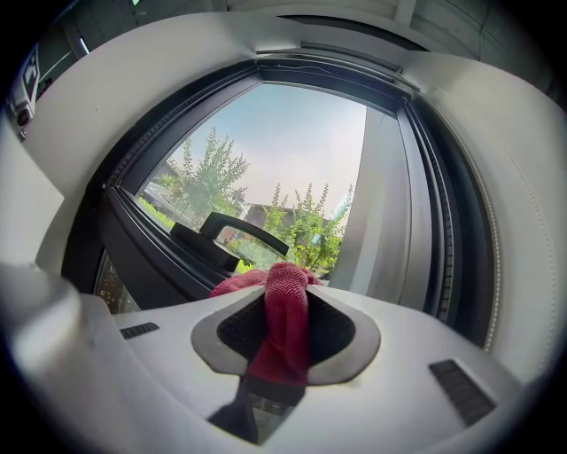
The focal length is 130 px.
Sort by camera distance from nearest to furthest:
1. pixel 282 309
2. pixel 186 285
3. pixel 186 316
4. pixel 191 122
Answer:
pixel 186 316 < pixel 282 309 < pixel 186 285 < pixel 191 122

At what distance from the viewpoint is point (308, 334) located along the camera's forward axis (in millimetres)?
77

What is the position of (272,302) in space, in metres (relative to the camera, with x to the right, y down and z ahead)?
(-0.009, 0.052, 0.079)

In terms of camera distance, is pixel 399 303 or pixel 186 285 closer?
pixel 186 285

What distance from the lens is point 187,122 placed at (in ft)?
0.98

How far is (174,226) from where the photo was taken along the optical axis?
16.6 centimetres

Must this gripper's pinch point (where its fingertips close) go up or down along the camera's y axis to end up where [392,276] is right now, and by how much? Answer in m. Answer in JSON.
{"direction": "down", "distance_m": 0.050}

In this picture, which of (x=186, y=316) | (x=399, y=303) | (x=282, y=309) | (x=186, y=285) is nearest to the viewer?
(x=186, y=316)

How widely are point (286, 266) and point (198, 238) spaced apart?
0.441ft

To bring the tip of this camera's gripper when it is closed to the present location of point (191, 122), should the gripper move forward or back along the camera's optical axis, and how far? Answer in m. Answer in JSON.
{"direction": "forward", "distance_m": 0.206}

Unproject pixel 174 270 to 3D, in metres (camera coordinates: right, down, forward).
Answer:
(-0.113, 0.048, 0.109)

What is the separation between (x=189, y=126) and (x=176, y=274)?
454 millimetres

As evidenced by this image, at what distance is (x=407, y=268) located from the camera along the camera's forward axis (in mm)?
176

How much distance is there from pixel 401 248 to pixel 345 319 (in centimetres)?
24.8

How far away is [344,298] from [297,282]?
33 millimetres

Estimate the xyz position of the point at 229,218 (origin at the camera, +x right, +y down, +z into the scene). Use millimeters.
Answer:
(-78, -6, 176)

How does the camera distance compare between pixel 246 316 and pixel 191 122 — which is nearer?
pixel 246 316

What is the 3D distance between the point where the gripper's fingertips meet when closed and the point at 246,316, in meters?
0.04

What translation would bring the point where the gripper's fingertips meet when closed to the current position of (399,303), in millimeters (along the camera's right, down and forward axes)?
(192, 79, 53)

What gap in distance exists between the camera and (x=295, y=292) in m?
0.08

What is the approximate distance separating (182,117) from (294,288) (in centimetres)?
51.0

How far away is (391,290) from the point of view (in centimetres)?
19.4

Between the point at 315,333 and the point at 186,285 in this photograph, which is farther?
the point at 186,285

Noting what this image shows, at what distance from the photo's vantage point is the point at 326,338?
6.8 cm

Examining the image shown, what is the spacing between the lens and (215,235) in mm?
171

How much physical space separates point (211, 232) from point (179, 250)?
47 millimetres
